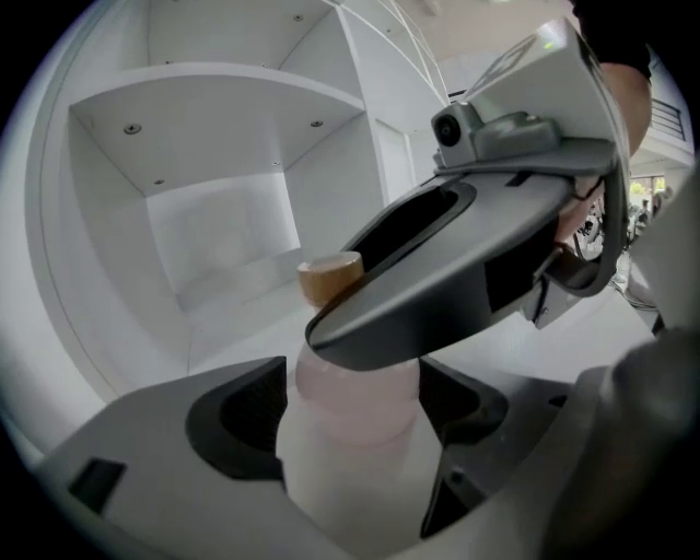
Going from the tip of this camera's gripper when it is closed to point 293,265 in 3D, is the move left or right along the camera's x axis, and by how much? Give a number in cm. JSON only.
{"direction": "left", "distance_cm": 13.7}

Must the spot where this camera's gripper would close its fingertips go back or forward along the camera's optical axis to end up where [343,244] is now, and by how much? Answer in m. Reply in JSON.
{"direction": "forward", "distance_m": 0.137}

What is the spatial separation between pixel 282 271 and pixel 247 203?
0.159 metres

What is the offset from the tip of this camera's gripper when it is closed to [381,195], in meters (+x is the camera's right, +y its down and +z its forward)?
(0.024, -0.147, 0.063)

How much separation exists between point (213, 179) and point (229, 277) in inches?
6.97

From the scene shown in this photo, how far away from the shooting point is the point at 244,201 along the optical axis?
282 millimetres

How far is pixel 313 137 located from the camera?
0.183 m

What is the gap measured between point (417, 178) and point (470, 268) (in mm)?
944

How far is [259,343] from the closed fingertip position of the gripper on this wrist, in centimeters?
13.1

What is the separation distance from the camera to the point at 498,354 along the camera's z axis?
0.422 ft

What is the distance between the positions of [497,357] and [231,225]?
44.7 cm

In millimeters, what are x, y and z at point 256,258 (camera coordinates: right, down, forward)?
(-200, -41, 317)

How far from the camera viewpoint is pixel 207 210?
0.772 ft

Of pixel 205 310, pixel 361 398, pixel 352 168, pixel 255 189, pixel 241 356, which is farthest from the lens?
pixel 255 189

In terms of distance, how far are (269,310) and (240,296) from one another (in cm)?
9.2

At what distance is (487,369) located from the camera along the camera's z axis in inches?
4.71

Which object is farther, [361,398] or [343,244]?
[343,244]

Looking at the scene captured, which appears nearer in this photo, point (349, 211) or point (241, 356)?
point (241, 356)

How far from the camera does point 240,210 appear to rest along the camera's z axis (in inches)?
10.97

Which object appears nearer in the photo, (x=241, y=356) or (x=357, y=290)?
(x=357, y=290)

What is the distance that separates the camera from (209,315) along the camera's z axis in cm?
23.9

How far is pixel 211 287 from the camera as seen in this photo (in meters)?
0.245

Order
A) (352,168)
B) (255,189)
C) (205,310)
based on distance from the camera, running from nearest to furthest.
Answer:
1. (352,168)
2. (205,310)
3. (255,189)

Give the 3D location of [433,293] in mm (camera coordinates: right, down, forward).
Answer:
(20, 4, 39)

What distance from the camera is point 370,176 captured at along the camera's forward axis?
0.562ft

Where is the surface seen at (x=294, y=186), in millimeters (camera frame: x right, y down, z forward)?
(-109, -175, 283)

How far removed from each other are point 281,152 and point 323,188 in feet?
0.291
